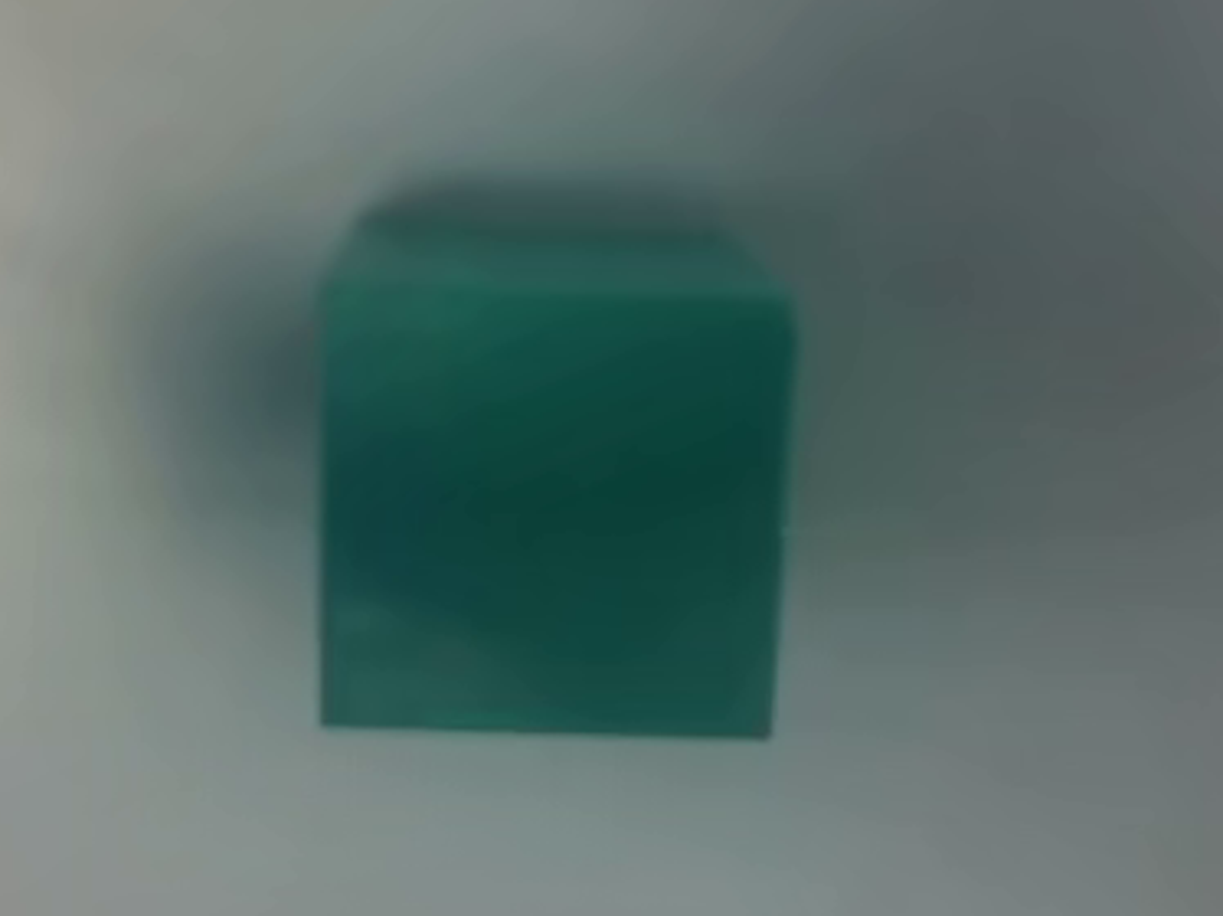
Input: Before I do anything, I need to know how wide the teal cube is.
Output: roughly 1.6 inches
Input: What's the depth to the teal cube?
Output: roughly 6.9 inches
